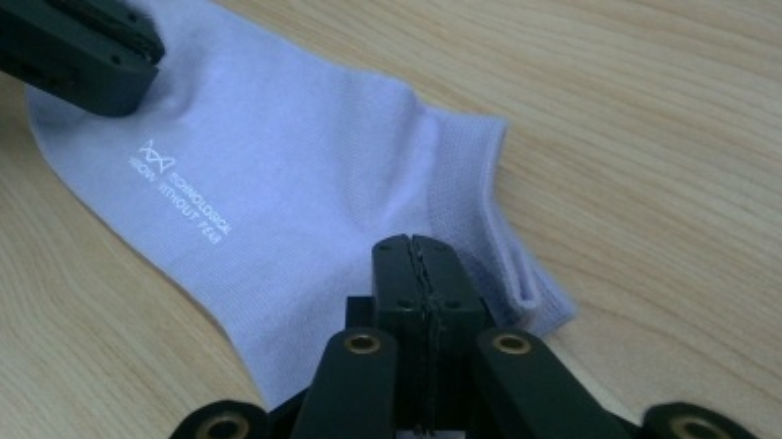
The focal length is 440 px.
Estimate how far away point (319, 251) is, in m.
0.10
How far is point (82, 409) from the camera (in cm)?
11.0
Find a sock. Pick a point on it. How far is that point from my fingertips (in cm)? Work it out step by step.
Where the fingertips would meet: pixel (405, 269), depth ≈ 11.2 cm
Sock: pixel (289, 165), depth ≈ 11.8 cm
Ahead = object depth - fingertip depth = 11.8 - 11.2 = 0.6 cm
Right of the fingertips ≈ -3.0 cm
Down from the fingertips ≈ -2.7 cm
Total distance = √(ahead² + right² + down²) = √(0.6² + (-3.0)² + (-2.7)²) = 4.1 cm
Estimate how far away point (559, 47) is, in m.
0.15
